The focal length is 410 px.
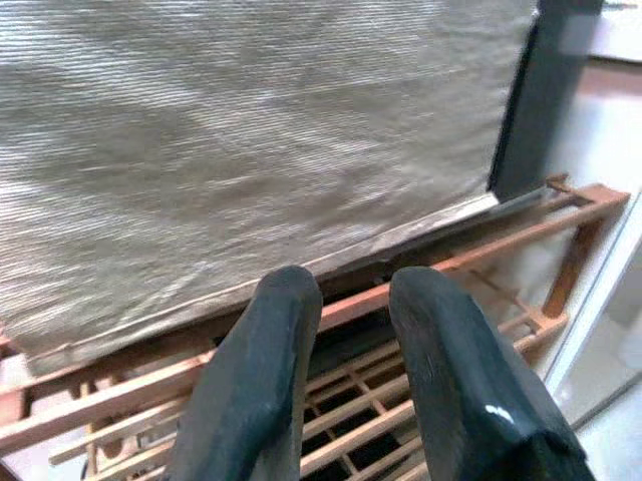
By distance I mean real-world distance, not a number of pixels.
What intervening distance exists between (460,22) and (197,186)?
0.571 feet

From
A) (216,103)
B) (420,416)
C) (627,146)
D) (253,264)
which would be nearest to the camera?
(420,416)

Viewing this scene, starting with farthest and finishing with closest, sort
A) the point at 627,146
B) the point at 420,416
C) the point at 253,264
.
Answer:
the point at 627,146 → the point at 253,264 → the point at 420,416

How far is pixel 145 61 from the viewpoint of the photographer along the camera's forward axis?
167mm

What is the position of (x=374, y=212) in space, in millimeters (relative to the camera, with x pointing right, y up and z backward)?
(35, 18, -282)

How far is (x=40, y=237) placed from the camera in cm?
18.6

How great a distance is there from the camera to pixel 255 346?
6.3 centimetres

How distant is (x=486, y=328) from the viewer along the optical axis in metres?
0.066

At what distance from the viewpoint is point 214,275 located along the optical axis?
0.243m

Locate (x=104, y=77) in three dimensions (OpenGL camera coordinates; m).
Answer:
(-0.088, 0.065, -0.163)

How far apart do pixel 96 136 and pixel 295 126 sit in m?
0.093

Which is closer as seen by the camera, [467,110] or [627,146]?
[467,110]

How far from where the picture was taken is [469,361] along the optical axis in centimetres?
6.2

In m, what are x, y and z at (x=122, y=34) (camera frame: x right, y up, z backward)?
(-0.079, 0.080, -0.159)

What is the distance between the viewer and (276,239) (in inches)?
9.86

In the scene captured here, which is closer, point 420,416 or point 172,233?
point 420,416

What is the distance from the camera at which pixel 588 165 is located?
458 millimetres

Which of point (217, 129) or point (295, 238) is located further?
point (295, 238)

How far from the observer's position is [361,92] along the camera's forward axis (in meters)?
0.222

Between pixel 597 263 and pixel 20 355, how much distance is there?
573 millimetres

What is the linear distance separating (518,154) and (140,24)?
0.942 ft

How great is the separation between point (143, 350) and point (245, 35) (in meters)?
0.198

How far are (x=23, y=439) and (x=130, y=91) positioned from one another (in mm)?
206
